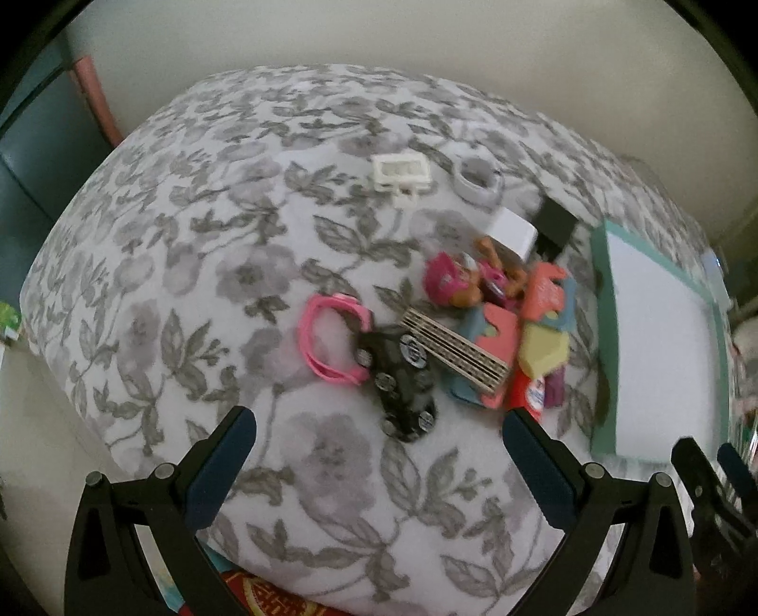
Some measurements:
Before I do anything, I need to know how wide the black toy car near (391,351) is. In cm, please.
3.2 cm
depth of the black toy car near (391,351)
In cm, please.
16.3 cm
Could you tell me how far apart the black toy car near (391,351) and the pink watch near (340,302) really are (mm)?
57 mm
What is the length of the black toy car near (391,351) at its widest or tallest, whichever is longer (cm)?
7.0 cm
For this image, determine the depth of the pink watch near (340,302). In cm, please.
19.8 cm
